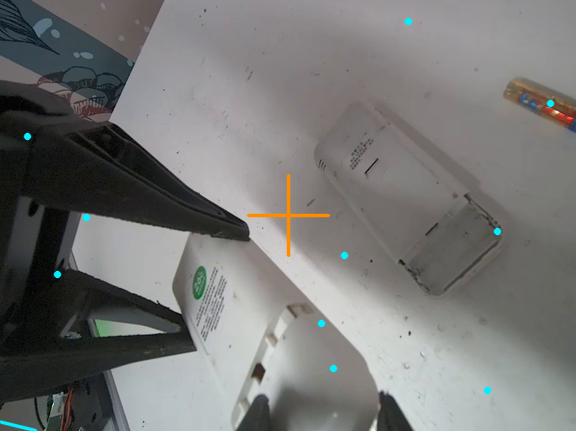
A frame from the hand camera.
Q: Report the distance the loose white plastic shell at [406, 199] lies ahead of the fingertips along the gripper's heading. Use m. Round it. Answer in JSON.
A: {"answer_m": 0.11}
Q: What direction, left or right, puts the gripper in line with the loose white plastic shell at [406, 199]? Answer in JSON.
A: {"answer": "right"}
